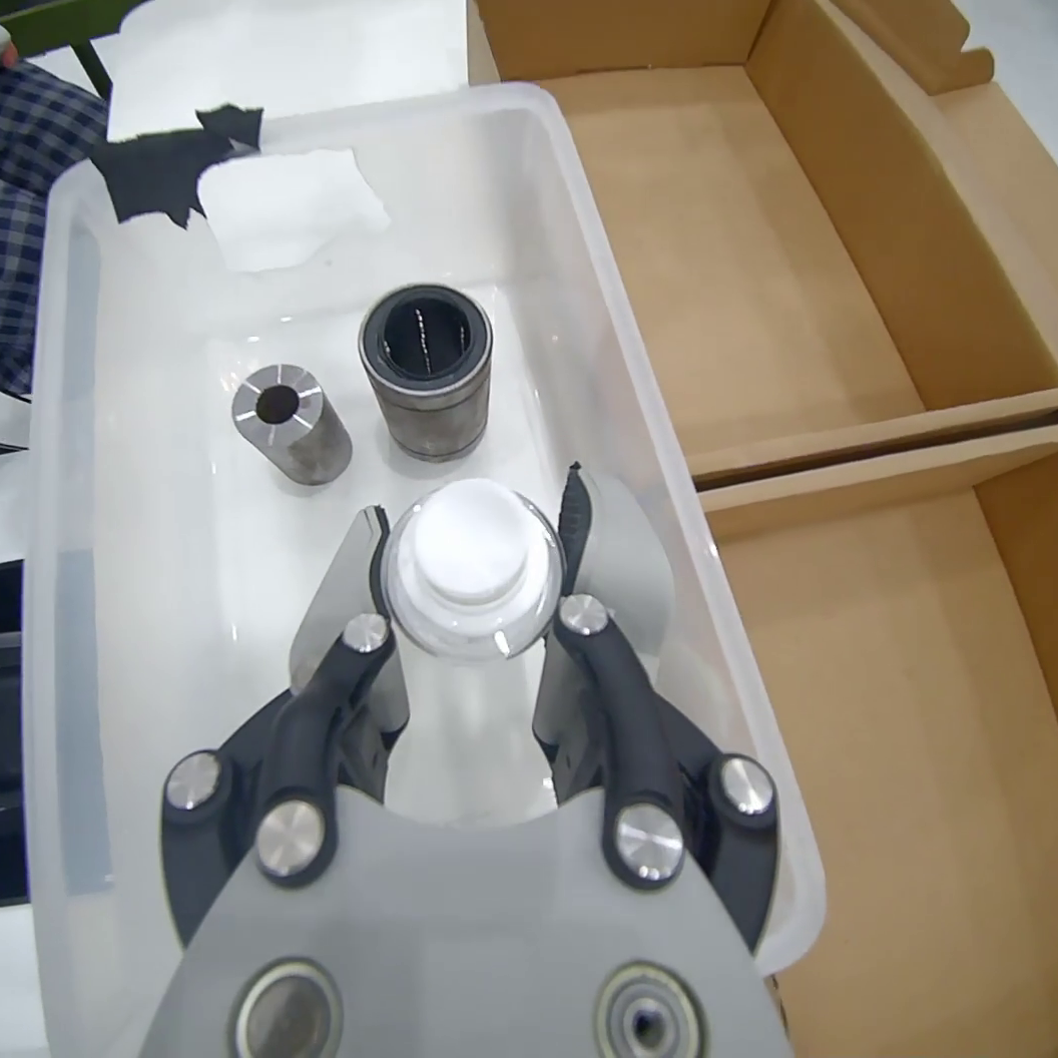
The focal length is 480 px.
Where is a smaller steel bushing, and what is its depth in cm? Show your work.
Position in the image: (291, 425)
Edge pixels: (265, 455), (323, 396)
Size in the image = √((323 - 265)² + (455 - 396)²) = 83 px
Physical size ≈ 3.4 cm
Depth = focal length · physical size / size in the image = 480 · 3.4 / 83 = 19.7 cm
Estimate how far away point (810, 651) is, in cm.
21.9
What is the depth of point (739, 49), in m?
0.313
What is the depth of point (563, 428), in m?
0.237
